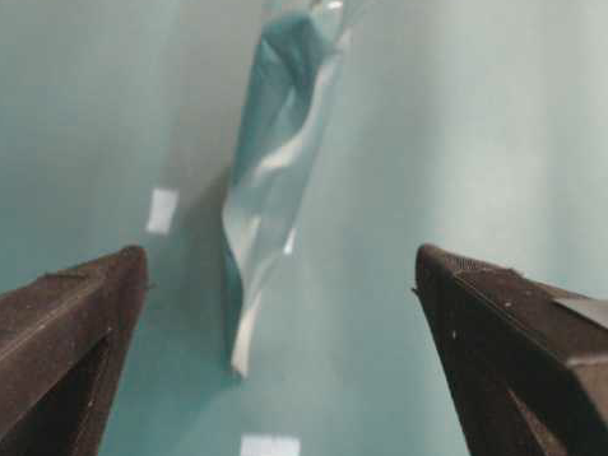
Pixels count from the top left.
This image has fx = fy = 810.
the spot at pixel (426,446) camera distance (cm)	23.1
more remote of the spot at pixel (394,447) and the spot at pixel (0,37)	spot at pixel (0,37)
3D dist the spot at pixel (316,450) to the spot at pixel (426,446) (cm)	3.1
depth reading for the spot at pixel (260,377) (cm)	23.6
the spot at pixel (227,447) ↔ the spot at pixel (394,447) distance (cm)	4.7
